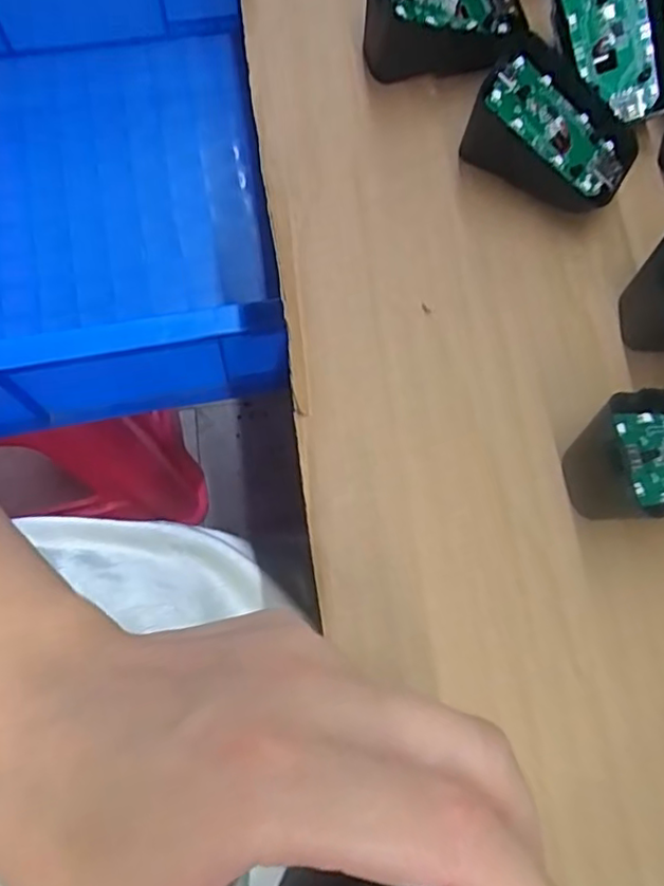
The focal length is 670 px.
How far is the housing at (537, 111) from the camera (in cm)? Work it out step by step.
Edges: (480, 87), (632, 165)
Physical size: about 7.1 cm
Apparent size = sqrt((632 - 480)^2 + (165 - 87)^2) = 171 px
Depth = focal length * physical size / apparent size = 670 * 7.1 / 171 = 27.8 cm
